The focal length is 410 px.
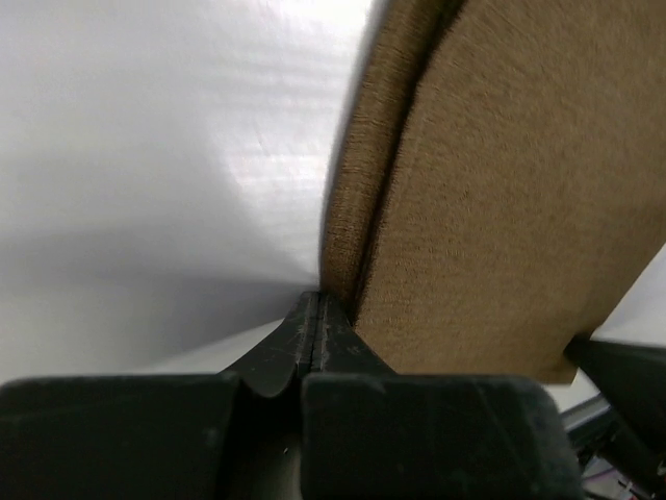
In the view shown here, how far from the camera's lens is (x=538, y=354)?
0.266 metres

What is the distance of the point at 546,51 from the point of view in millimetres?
138

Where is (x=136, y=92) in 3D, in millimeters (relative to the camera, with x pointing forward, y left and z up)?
(93, 46, 38)

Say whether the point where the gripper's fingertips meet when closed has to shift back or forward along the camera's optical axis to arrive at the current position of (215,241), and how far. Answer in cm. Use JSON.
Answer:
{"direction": "back", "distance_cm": 2.9}

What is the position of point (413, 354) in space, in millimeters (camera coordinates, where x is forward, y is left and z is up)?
(188, -36, -46)

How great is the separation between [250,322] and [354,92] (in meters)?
0.082

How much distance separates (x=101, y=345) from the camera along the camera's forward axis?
118mm

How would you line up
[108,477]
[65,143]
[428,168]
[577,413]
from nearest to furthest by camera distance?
[108,477]
[65,143]
[428,168]
[577,413]

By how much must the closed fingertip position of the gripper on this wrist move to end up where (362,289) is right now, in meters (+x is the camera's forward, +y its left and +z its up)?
(0.002, -0.016, 0.004)

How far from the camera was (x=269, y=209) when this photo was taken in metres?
0.124

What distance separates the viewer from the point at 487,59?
12.9 cm

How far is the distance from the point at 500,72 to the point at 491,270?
8.8 cm

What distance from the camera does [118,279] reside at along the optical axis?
111 mm

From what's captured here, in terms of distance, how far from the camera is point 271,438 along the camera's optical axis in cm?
5.2

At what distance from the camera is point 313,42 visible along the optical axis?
0.348 ft

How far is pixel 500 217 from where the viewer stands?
0.171 meters

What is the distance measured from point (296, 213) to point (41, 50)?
0.238 ft

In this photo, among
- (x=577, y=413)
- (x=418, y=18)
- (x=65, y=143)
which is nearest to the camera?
(x=65, y=143)

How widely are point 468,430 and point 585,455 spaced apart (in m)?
0.576

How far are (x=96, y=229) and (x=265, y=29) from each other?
66mm

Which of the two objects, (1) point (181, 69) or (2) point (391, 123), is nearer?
(1) point (181, 69)

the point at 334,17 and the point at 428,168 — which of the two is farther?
the point at 428,168

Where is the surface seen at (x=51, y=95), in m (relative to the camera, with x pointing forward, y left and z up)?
(0.086, 0.061, 0.034)

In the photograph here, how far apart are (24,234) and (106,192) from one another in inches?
0.82

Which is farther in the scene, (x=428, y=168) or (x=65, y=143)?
(x=428, y=168)

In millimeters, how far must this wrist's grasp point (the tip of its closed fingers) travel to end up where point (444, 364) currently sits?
93

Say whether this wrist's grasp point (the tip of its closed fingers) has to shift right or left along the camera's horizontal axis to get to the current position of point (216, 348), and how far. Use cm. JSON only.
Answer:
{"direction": "left", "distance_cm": 3.5}
